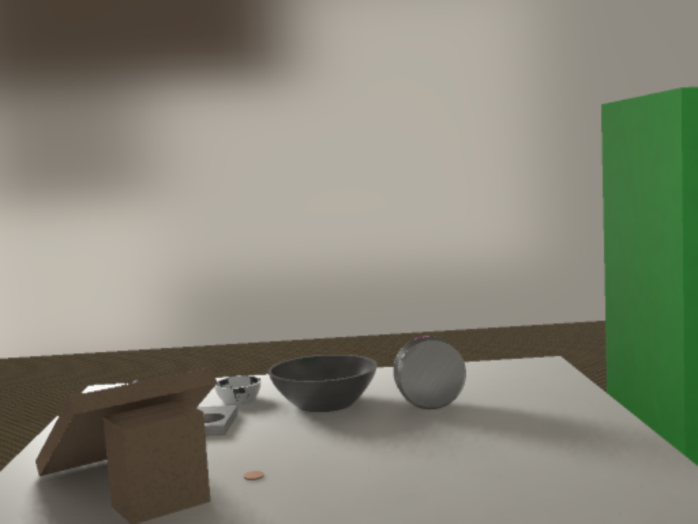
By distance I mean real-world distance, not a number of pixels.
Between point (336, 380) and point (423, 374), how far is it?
approx. 4.1 inches
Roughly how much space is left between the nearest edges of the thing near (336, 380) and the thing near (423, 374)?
approx. 0.9 inches
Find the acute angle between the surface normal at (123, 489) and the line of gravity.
approx. 90°
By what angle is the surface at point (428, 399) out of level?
approx. 89°
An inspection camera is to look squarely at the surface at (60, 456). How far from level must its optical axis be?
approx. 57°
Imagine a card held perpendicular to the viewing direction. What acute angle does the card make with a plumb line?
approx. 7°
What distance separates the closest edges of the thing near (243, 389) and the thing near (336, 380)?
approx. 1.0 inches
